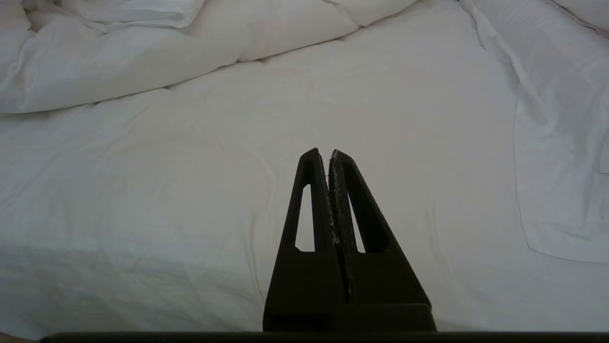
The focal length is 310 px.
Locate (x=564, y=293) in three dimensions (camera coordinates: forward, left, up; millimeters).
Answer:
(278, -236, -107)

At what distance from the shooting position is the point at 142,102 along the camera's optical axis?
1.638 ft

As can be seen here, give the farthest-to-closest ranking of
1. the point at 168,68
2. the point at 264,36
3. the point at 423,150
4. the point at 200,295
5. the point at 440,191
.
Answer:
the point at 264,36
the point at 168,68
the point at 423,150
the point at 440,191
the point at 200,295

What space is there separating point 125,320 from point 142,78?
1.182 feet

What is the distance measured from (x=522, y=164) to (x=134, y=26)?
24.08 inches

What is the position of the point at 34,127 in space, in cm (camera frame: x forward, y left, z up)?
(45.0, 39.5, 7.0)

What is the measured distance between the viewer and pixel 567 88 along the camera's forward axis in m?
0.422

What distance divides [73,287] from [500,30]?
824 mm

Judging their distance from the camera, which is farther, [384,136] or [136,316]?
[384,136]

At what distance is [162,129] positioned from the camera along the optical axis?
448mm

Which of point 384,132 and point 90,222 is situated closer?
point 90,222

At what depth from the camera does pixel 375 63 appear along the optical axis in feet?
1.964

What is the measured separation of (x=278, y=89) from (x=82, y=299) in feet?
1.329

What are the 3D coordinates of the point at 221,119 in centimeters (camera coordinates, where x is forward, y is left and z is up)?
(46.9, 12.5, 8.5)

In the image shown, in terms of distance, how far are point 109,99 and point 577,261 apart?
64.8 centimetres

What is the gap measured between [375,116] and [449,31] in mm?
399

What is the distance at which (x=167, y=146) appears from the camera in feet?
1.389

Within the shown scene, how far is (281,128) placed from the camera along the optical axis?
450 millimetres

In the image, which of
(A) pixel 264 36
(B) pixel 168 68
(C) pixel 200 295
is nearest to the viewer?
(C) pixel 200 295

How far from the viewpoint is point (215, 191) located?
1.197 feet

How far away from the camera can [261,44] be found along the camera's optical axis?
23.28 inches

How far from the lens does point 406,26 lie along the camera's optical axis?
72.5 centimetres

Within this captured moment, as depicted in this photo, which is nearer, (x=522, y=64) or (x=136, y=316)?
(x=136, y=316)
